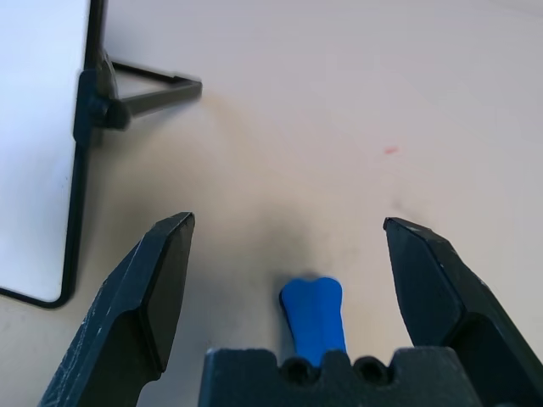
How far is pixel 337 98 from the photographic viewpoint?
0.662 ft

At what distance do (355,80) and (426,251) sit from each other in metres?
0.145

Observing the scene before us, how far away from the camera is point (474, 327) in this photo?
0.246ft

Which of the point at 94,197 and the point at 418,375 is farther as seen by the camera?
the point at 94,197

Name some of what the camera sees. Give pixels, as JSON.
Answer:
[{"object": "thin black strut", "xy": [165, 98]}]

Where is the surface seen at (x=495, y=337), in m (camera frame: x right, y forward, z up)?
(0.048, 0.070, -0.029)

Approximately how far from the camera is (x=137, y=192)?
17.8cm

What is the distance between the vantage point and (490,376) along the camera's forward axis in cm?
7.0

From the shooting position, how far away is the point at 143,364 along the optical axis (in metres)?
0.081

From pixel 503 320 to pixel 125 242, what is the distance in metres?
0.158

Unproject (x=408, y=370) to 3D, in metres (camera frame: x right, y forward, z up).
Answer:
(0.027, 0.062, -0.031)

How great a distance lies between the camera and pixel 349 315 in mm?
158

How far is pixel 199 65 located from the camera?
0.197 meters

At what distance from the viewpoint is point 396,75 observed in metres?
0.206

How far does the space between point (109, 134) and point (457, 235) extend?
195mm

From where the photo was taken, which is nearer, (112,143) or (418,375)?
(418,375)

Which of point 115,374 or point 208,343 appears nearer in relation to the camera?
point 115,374

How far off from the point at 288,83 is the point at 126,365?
174mm
